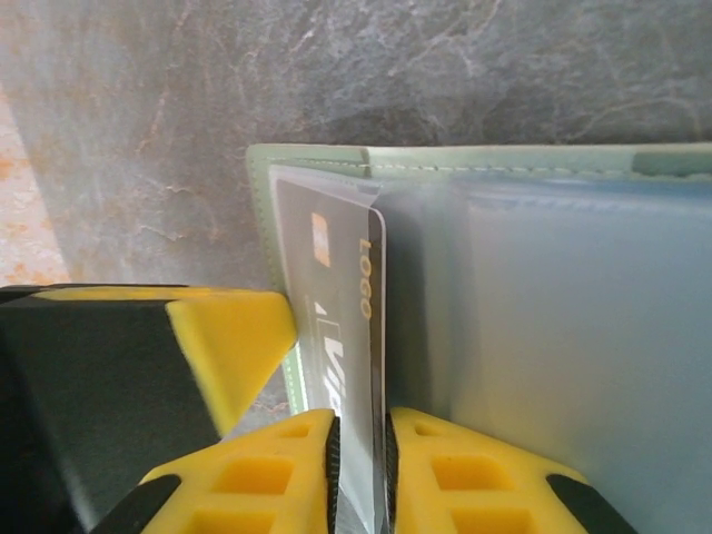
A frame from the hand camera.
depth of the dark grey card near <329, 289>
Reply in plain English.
About 10.1cm.

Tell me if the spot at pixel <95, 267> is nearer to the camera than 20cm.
nope

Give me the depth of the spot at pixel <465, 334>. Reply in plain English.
The camera is 7.9cm from the spot at pixel <465, 334>.

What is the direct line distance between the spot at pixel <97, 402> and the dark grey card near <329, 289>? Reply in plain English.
5.6cm or so.

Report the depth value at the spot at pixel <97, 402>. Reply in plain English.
It's 9.3cm away.

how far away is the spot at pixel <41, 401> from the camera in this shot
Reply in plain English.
9.0cm, roughly.

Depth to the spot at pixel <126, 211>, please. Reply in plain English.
Its depth is about 24.0cm.

